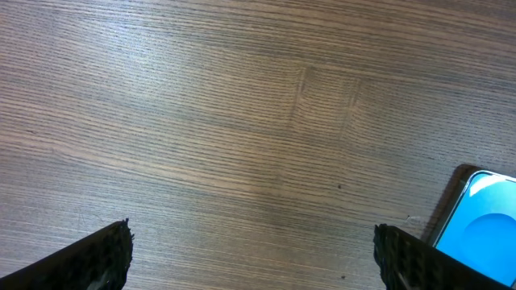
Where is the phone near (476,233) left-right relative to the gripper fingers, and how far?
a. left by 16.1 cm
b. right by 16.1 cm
b. right by 16.1 cm
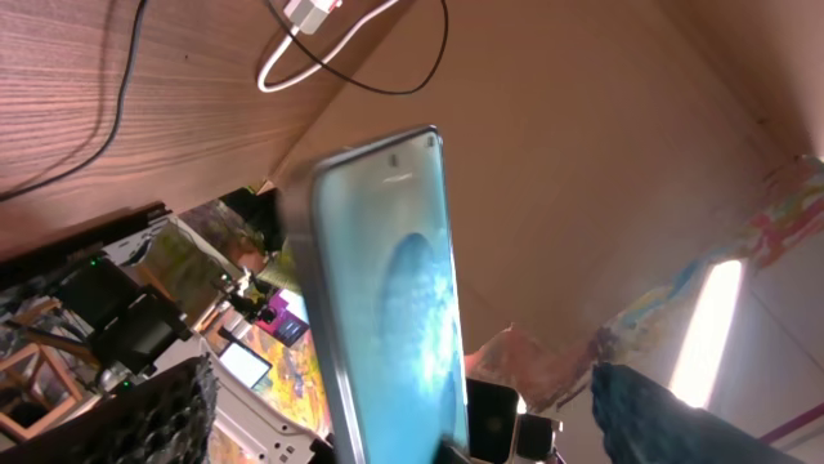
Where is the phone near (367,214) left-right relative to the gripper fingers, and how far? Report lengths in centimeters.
Left by 1.1 cm
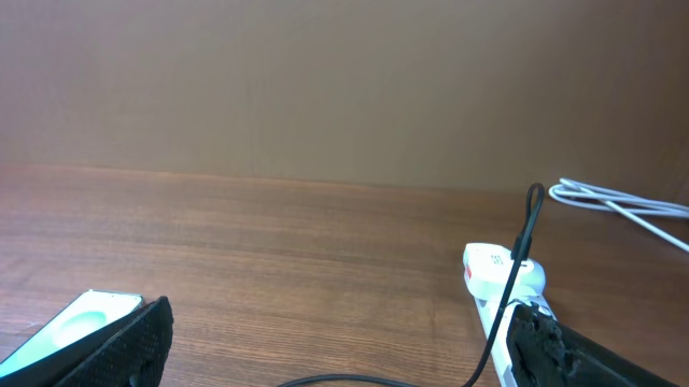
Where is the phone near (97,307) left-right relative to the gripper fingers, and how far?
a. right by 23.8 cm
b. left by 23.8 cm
b. left by 23.8 cm
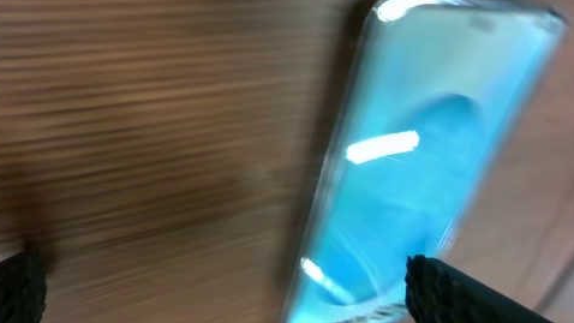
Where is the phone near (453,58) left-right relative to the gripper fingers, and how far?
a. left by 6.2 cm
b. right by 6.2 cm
b. right by 6.2 cm
